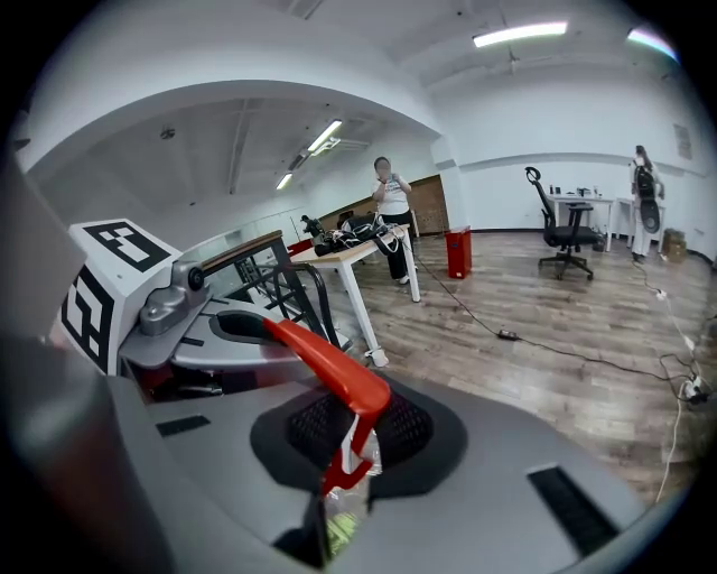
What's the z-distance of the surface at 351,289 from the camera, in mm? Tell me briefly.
The range from the camera to the surface at 351,289 is 1041 millimetres.

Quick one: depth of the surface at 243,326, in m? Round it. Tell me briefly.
The surface at 243,326 is at a depth of 0.12 metres.

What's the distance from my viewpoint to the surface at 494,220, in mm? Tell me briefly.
Along the camera's viewing axis, the surface at 494,220 is 2921 millimetres out.

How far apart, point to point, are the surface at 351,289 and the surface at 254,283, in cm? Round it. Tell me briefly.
The Euclidean distance from the surface at 351,289 to the surface at 254,283 measures 61 centimetres.

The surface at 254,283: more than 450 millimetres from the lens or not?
Yep.

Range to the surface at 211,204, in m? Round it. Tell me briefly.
The distance from the camera to the surface at 211,204 is 4.32 metres.

